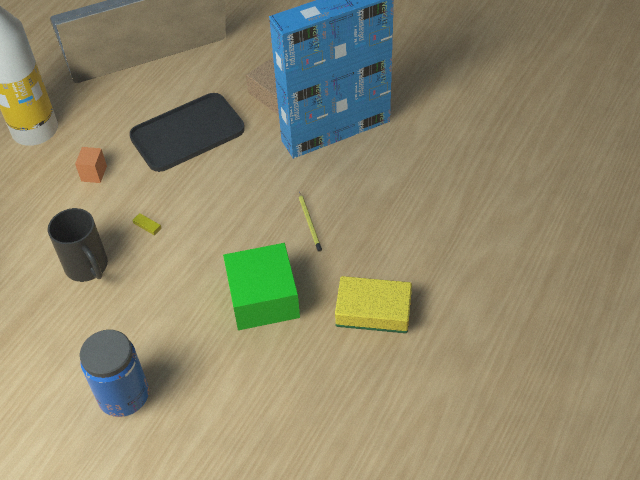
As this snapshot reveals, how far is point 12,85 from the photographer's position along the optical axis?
5.375ft

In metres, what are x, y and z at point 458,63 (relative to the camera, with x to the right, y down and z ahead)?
(0.271, -0.346, 1.850)

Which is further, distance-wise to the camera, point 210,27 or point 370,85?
point 210,27

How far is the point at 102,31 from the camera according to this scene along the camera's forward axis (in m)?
1.74

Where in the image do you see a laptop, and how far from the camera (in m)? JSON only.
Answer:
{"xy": [134, 33], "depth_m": 1.779}

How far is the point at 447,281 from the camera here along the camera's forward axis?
1.53m

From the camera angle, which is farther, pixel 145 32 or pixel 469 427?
pixel 145 32

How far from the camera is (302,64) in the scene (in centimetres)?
155.0

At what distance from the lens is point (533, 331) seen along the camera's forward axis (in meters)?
1.47

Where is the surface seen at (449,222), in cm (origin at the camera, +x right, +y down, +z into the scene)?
(22.0, -3.0, 160.7)

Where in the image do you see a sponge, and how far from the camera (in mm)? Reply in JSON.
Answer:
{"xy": [373, 304], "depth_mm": 1466}

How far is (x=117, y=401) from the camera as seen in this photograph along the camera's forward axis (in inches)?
53.59

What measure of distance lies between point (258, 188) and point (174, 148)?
18.7 cm

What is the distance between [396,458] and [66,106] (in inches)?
37.30

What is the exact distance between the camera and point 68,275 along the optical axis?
5.113ft

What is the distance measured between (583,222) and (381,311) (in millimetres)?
402

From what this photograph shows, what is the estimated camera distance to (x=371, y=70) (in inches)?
64.36

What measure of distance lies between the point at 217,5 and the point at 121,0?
0.30 m

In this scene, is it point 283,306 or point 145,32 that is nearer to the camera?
point 283,306
